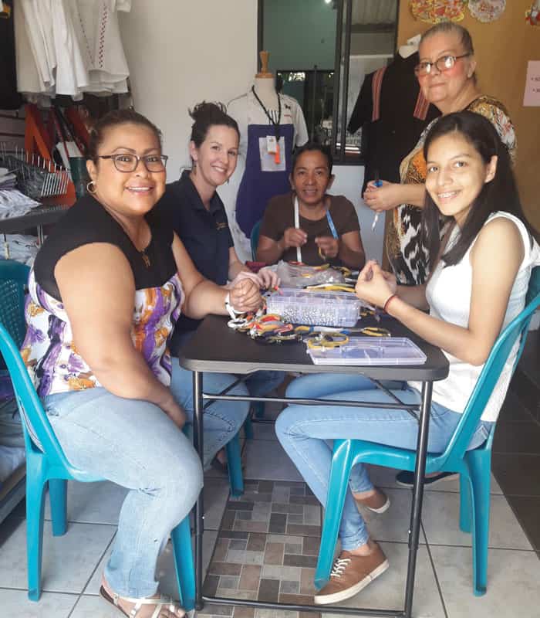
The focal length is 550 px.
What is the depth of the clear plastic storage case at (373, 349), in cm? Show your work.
Edges: (306, 351), (423, 351)
Actual size ≈ 27.6 cm
Size in pixels = 423 - 306 = 117 px
Distance from the camera = focal length · actual size / size in pixels = 550 · 27.6 / 117 = 129.7 cm
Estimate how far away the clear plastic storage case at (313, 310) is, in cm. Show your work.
Edges: (265, 303), (360, 312)
Actual size ≈ 26.7 cm
Size in pixels = √((360 - 265)² + (312 - 303)²) = 95 px
Distance from the camera = focal length · actual size / size in pixels = 550 · 26.7 / 95 = 154.6 cm
